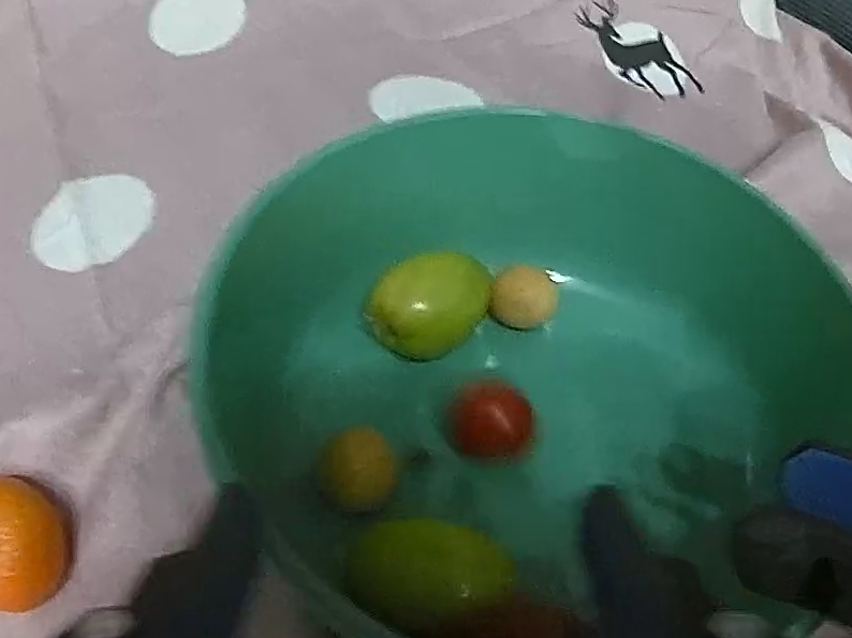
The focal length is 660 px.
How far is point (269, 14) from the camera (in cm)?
42.0
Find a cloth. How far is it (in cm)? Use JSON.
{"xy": [104, 61], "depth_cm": 38.1}
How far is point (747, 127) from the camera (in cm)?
44.2
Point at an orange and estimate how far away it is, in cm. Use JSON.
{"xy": [8, 544], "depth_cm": 16.2}
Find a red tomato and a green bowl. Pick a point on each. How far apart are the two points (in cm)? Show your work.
Red tomato: pixel (490, 420), depth: about 21.8 cm
Green bowl: pixel (804, 276), depth: about 20.7 cm
Offset in the image plane: about 12.3 cm
Depth offset = 21.8 - 20.7 = 1.1 cm
Straight-line distance = sqrt(offset in the image plane^2 + depth offset^2) = sqrt(12.3^2 + 1.1^2) = 12.3 cm
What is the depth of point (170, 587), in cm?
8.6
